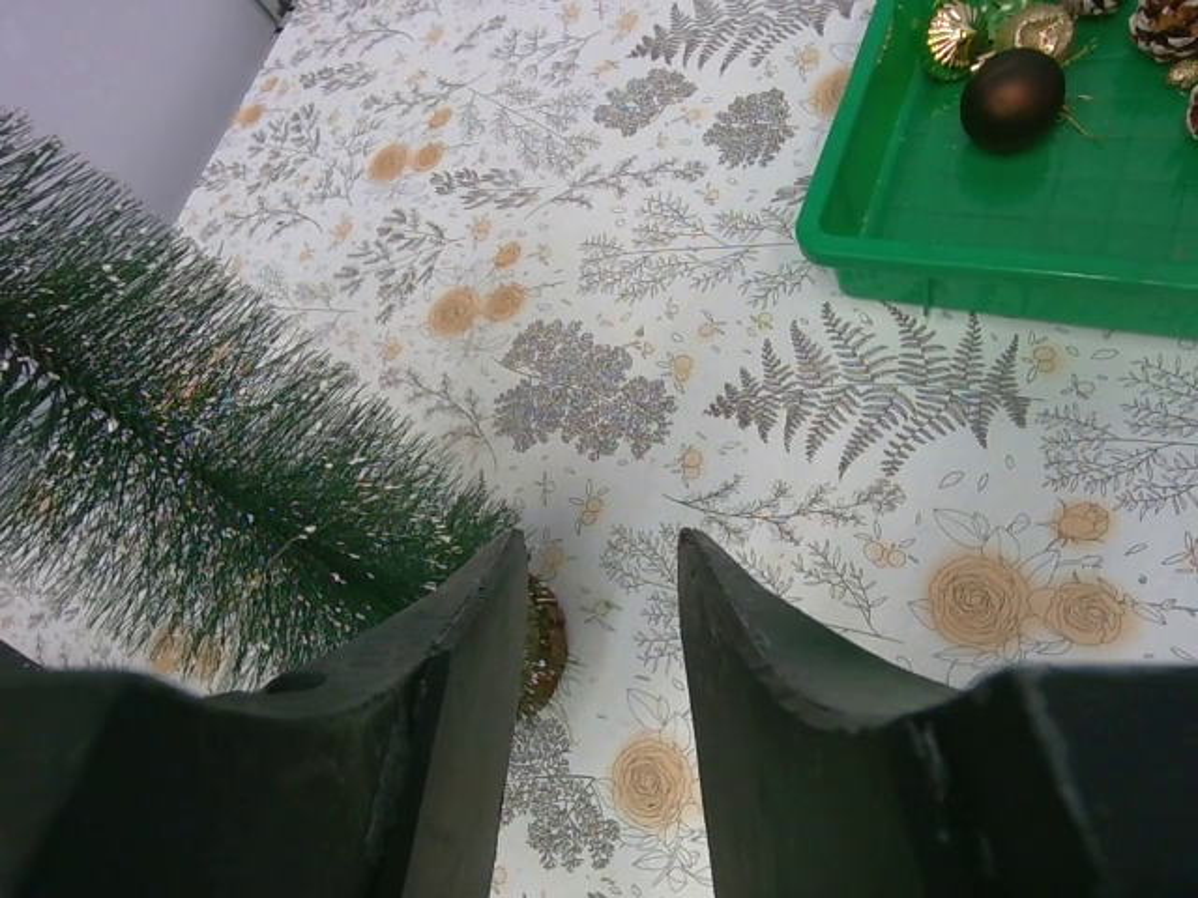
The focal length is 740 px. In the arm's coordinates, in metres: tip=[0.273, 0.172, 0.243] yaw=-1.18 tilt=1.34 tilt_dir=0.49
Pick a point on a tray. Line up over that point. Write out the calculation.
Tray: at (1075, 232)
Spot straight below the gripper: (800, 695)
Error right in the image ≈ 0.163 m
Error up in the image ≈ 0.210 m
Image right, in the arm's axes = (cos(yaw), sin(yaw)) = (cos(-1.18), sin(-1.18)) = (0.381, -0.925)
Image up, in the arm's axes = (-sin(yaw), cos(yaw)) = (0.925, 0.381)
Move = error right · image right + error up · image up = 0.163 · (0.381, -0.925) + 0.210 · (0.925, 0.381) = (0.256, -0.071) m
New position = tip + move = (0.273, 0.172) + (0.256, -0.071) = (0.529, 0.101) m
Length of the move = √(0.256² + (-0.071)²) = 0.266 m
Lined up before moving (within 0.02 m)? 0.266 ≥ 0.02, so no
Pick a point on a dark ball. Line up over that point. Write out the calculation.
Dark ball: at (1013, 101)
Spot straight below the gripper: (800, 695)
Error right in the image ≈ 0.146 m
Error up in the image ≈ 0.267 m
Image right, in the arm's axes = (cos(yaw), sin(yaw)) = (cos(-1.18), sin(-1.18)) = (0.381, -0.925)
Image up, in the arm's axes = (-sin(yaw), cos(yaw)) = (0.925, 0.381)
Move = error right · image right + error up · image up = 0.146 · (0.381, -0.925) + 0.267 · (0.925, 0.381) = (0.303, -0.033) m
New position = tip + move = (0.273, 0.172) + (0.303, -0.033) = (0.576, 0.139) m
Length of the move = √(0.303² + (-0.033)²) = 0.305 m
Lined up before moving (within 0.02 m)? 0.305 ≥ 0.02, so no
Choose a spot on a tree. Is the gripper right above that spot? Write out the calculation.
Tree: at (210, 485)
Spot straight below the gripper: (800, 695)
Error right in the image ≈ -0.146 m
Error up in the image ≈ 0.047 m
Image right, in the arm's axes = (cos(yaw), sin(yaw)) = (cos(-1.18), sin(-1.18)) = (0.381, -0.925)
Image up, in the arm's axes = (-sin(yaw), cos(yaw)) = (0.925, 0.381)
Move = error right · image right + error up · image up = -0.146 · (0.381, -0.925) + 0.047 · (0.925, 0.381) = (-0.012, 0.153) m
New position = tip + move = (0.273, 0.172) + (-0.012, 0.153) = (0.261, 0.325) m
Length of the move = √((-0.012)² + 0.153²) = 0.153 m
Lined up (within 0.02 m)? 0.153 ≥ 0.02, so no
